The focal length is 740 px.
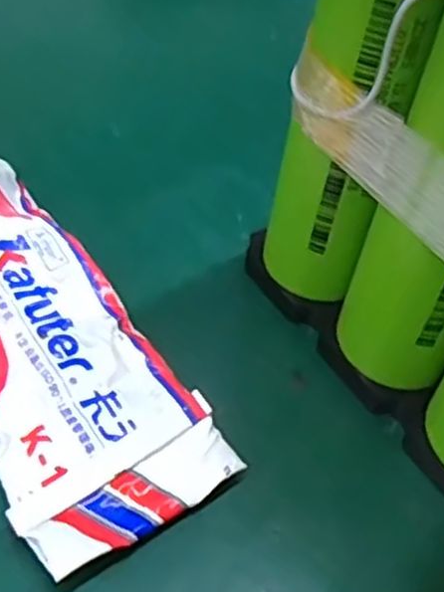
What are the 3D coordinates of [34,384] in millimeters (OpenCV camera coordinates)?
(-46, 21, 184)

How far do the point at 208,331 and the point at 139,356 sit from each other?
0.023 meters

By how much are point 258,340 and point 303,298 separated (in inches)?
0.71

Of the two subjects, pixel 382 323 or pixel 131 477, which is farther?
pixel 382 323

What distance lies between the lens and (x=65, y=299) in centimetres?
19.9

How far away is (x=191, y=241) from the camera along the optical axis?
228mm

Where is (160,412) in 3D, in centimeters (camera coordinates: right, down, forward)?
(-1.5, 2.8, 18.3)

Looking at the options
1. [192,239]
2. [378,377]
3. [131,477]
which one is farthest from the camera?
[192,239]

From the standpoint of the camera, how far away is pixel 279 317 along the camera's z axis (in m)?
0.216

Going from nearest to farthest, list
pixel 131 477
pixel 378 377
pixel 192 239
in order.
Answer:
1. pixel 131 477
2. pixel 378 377
3. pixel 192 239

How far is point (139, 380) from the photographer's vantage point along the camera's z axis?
7.44 inches

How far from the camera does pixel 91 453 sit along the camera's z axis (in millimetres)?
174

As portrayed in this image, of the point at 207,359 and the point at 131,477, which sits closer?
the point at 131,477

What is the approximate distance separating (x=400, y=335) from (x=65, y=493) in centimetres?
9.2

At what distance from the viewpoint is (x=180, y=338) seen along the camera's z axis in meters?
0.204

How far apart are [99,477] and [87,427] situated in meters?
0.012

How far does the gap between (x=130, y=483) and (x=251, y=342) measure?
0.178 ft

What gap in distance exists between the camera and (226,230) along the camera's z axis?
0.235m

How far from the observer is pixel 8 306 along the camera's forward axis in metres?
0.196

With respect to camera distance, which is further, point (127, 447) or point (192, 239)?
point (192, 239)

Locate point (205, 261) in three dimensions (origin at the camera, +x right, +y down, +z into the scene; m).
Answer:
(-0.005, -0.011, 0.224)

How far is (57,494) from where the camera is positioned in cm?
16.8

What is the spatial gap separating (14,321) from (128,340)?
30 mm
